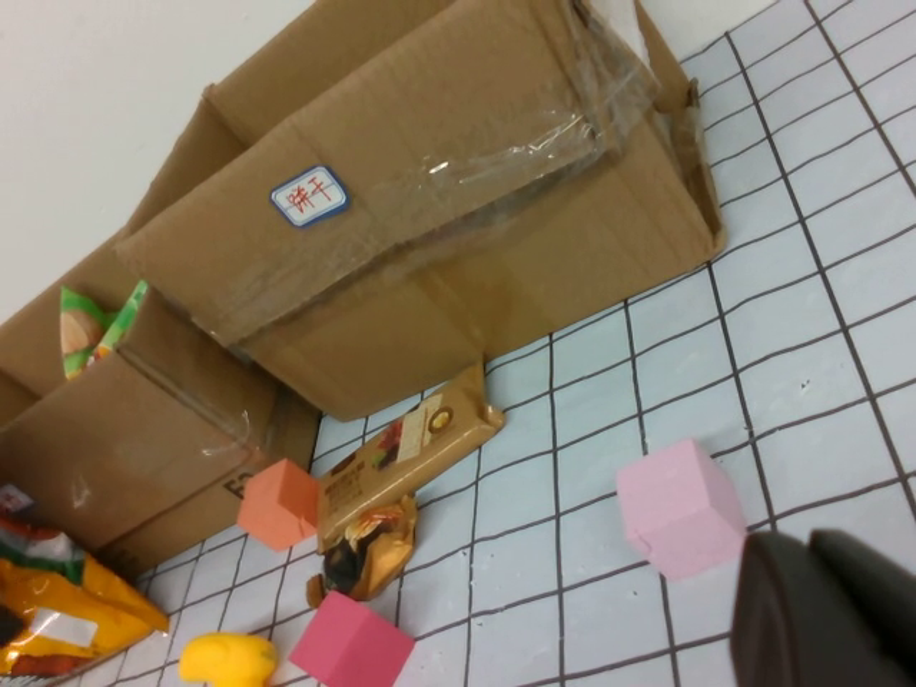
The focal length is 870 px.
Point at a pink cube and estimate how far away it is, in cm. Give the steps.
Position in the image: (686, 507)
Edges: (656, 451), (703, 569)
Size in pixels = √((703 - 656)² + (569 - 451)²) = 127 px
Real size ≈ 5.0 cm
Distance from the camera = focal length · real size / size in pixels = 870 · 5.0 / 127 = 34.3 cm
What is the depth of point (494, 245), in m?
0.45
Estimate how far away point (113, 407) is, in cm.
50.6
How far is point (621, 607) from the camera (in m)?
0.36
